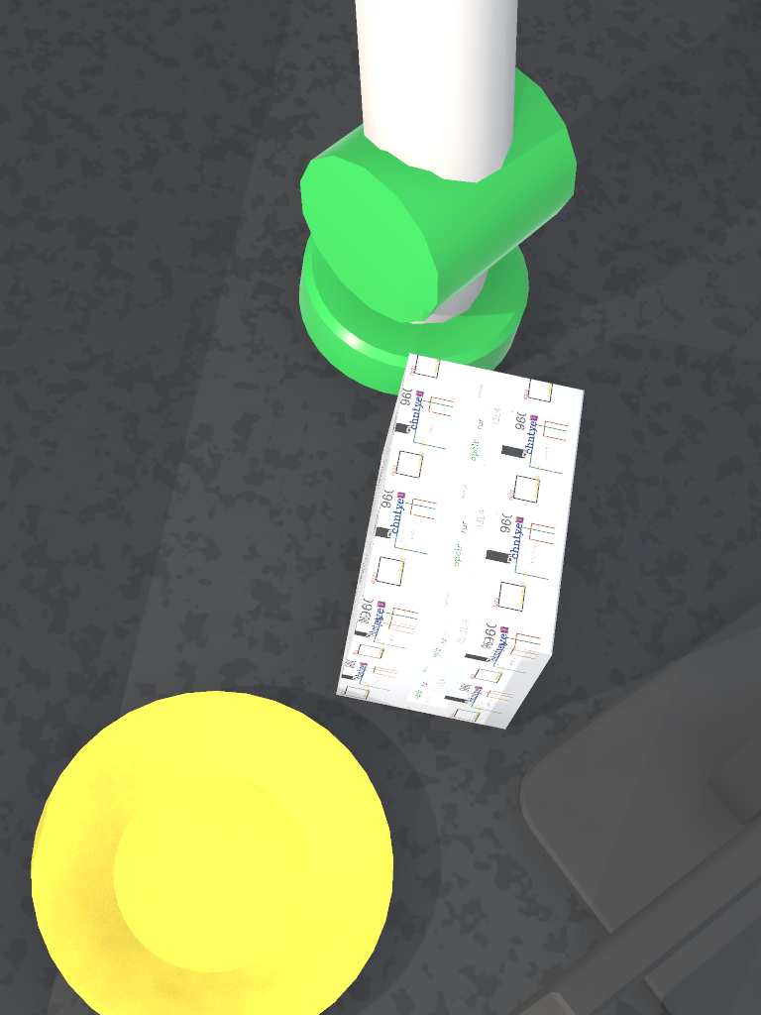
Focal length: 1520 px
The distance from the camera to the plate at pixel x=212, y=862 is sixty-seven centimetres.
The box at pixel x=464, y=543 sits sixty-five centimetres from the camera.
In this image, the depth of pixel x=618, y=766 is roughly seventy-one centimetres.
